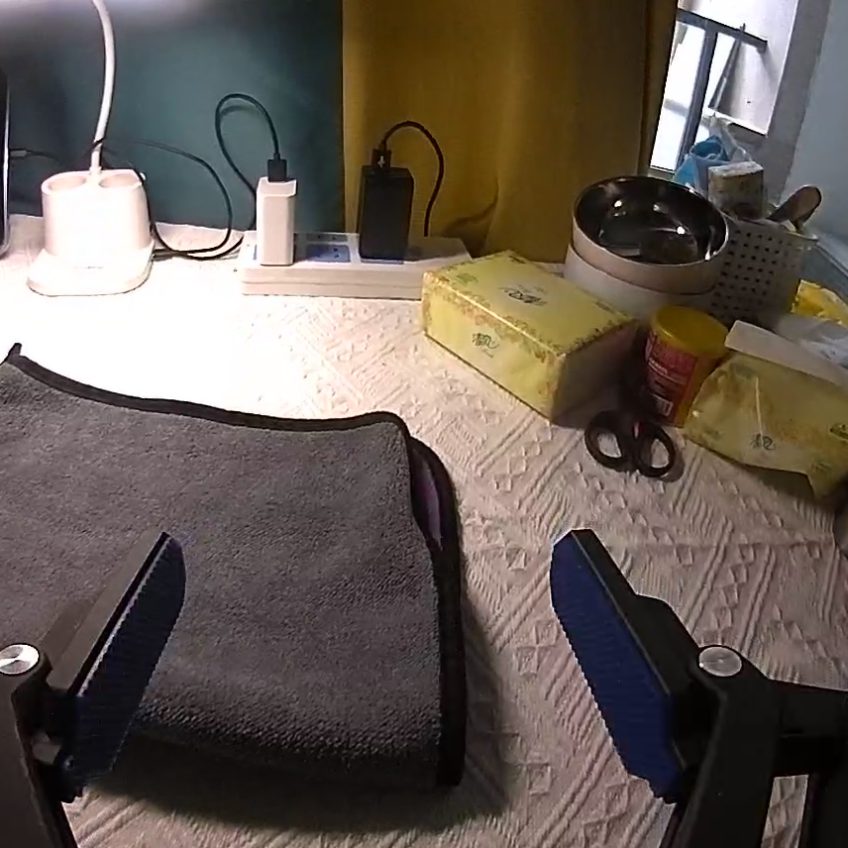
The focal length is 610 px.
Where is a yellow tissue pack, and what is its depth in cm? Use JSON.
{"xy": [526, 327], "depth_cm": 36.0}
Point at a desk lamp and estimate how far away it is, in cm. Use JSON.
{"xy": [97, 215], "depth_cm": 45.8}
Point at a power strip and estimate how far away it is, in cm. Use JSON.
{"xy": [328, 268], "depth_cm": 46.6}
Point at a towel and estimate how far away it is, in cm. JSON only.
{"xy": [317, 640], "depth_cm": 22.4}
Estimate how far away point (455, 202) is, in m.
0.513
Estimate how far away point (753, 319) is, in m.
0.436
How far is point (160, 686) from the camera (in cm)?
18.6
